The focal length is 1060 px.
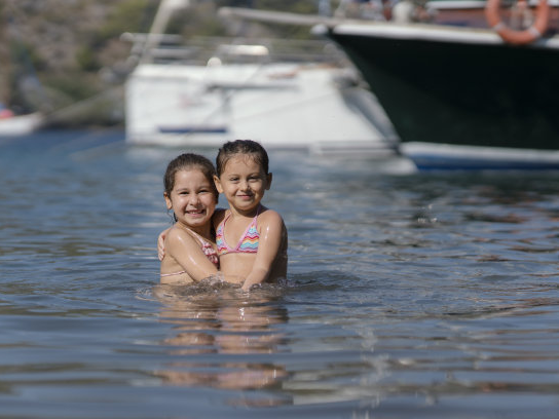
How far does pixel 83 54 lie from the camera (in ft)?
259

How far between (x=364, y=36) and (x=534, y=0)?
2708 millimetres

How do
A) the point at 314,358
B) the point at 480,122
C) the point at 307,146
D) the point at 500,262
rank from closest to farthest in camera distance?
the point at 314,358 → the point at 500,262 → the point at 480,122 → the point at 307,146

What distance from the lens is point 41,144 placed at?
41.1 meters

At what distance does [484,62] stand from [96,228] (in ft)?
24.7

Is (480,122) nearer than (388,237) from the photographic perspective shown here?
No

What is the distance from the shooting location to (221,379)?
4.01 m

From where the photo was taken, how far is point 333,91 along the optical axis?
2668 cm

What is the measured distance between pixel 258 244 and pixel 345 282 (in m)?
0.94

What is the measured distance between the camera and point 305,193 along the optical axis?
14.8 m

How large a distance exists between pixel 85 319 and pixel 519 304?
7.70 feet

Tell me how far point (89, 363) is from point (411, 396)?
140cm

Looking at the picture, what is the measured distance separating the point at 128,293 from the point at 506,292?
227 centimetres

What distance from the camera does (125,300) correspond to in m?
6.14

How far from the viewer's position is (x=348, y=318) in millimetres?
5417

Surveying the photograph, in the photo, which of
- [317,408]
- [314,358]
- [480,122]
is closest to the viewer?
[317,408]

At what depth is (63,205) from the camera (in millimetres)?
13440

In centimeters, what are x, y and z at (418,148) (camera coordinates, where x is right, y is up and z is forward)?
(232, 102, 1772)

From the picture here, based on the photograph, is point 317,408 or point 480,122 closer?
point 317,408

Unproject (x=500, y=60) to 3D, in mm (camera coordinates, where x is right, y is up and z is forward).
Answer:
(3292, 2223, 15846)

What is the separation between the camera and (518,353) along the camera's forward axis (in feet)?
14.9

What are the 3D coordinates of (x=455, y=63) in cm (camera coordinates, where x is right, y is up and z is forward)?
(265, 221, 1605)

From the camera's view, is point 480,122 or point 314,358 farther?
point 480,122
